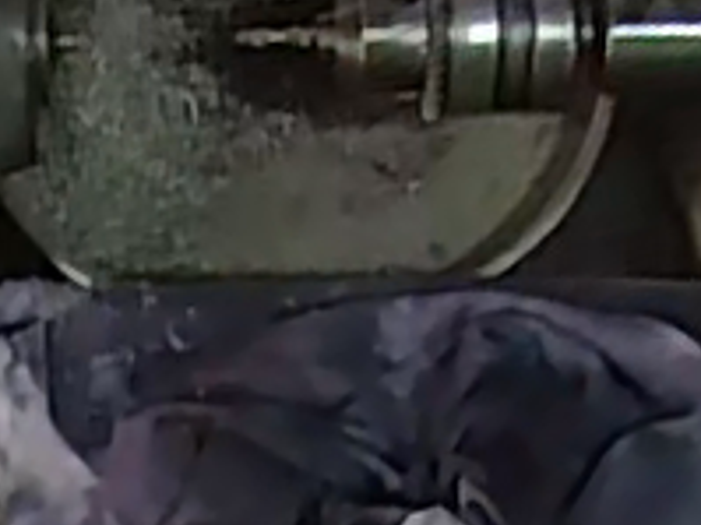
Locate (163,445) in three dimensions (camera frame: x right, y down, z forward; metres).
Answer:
(-0.033, 0.033, 0.349)

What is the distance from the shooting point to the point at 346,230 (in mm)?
448

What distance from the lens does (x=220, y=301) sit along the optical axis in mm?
381

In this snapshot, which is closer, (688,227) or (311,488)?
(311,488)

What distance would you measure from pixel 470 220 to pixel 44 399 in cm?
11.8

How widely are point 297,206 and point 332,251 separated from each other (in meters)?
0.014

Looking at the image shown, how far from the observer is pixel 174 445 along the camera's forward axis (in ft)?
1.149

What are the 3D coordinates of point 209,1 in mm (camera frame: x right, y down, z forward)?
(-32, -60, 453)

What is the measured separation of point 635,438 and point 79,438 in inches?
4.07

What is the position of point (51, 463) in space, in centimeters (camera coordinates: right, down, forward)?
(-5.7, 3.8, 37.2)

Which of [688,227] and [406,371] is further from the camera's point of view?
[688,227]

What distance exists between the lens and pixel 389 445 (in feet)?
1.179

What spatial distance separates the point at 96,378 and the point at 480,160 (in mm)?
121

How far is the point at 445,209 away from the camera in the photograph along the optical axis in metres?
0.451

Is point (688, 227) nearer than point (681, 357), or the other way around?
point (681, 357)

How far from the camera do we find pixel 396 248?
44.7 centimetres

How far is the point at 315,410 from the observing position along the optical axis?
1.188 feet

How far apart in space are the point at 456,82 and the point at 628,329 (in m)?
0.063

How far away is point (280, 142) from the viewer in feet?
1.487

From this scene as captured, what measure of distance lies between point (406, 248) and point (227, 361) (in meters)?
0.093

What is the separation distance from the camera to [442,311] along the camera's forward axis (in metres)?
0.366

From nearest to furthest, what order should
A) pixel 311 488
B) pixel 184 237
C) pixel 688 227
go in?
pixel 311 488, pixel 184 237, pixel 688 227

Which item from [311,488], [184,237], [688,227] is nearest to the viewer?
[311,488]
